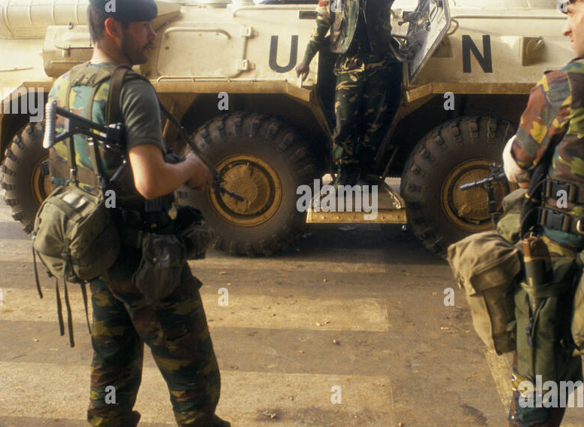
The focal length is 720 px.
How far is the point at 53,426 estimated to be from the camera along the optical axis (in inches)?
131

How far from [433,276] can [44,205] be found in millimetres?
3557

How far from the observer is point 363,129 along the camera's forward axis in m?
5.64

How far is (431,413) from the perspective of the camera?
10.9 ft

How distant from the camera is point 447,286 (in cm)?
525

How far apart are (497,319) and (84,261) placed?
134 cm

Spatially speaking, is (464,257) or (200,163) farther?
(200,163)

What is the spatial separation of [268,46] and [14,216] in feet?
8.63

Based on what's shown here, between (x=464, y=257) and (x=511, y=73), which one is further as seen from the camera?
(x=511, y=73)

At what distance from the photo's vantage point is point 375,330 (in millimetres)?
4401

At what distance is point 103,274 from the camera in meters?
2.51

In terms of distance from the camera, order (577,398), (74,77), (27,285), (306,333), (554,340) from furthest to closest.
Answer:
(27,285), (306,333), (577,398), (74,77), (554,340)

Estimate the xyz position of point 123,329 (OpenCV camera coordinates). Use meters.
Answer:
(-0.62, 0.43, 2.66)

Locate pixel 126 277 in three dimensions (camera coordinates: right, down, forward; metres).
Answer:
(-0.57, 0.22, 2.52)

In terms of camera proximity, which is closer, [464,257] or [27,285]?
[464,257]

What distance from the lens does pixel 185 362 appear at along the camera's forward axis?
2588mm

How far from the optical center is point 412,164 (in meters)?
5.67

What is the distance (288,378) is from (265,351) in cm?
40

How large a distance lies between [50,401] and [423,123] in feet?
12.8

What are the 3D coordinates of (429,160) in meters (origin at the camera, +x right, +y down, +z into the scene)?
(1.09, -0.42, 5.62)

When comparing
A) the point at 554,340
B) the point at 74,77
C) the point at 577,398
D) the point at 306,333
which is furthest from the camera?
the point at 306,333

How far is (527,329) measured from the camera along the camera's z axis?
6.85 ft

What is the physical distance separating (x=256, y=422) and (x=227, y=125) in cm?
310
